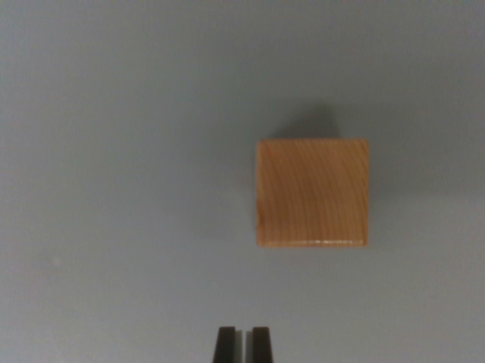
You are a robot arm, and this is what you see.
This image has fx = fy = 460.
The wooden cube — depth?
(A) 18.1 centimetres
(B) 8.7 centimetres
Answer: (A) 18.1 centimetres
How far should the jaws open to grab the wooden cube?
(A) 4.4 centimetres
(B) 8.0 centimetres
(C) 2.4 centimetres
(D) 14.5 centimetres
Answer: (A) 4.4 centimetres
